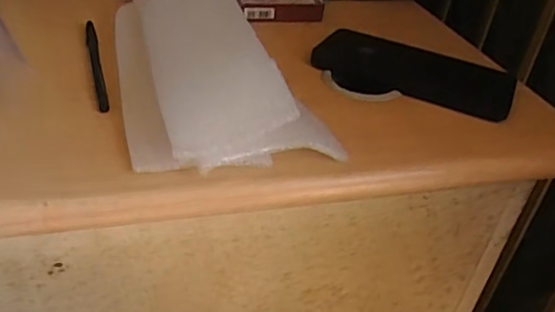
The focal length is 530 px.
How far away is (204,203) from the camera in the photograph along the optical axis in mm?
319

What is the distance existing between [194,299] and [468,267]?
0.242m

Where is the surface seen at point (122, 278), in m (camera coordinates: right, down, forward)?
(-0.110, 0.087, 0.372)

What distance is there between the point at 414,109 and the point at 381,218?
0.282ft

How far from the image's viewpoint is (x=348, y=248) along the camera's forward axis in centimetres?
41.8

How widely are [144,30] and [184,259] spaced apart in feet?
0.626

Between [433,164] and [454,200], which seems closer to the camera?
[433,164]

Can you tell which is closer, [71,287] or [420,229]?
[71,287]

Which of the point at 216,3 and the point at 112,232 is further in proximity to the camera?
the point at 216,3

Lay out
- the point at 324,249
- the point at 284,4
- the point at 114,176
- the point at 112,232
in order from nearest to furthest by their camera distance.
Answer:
1. the point at 114,176
2. the point at 112,232
3. the point at 324,249
4. the point at 284,4

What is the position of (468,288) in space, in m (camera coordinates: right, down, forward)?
(0.175, 0.122, 0.490)

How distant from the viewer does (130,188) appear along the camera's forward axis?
0.306m

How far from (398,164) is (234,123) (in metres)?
0.124

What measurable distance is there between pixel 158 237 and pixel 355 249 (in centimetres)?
15.9

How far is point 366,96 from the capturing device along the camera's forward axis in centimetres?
42.1

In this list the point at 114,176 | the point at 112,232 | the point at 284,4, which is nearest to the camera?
the point at 114,176

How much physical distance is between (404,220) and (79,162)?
0.241 metres

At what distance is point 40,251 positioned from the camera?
331mm

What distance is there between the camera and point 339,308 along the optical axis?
1.535ft

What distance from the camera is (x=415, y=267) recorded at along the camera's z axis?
1.505 feet

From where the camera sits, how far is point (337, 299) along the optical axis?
18.05 inches

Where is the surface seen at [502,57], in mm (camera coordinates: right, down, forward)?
(318, -139, 752)

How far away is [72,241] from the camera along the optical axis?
333 mm
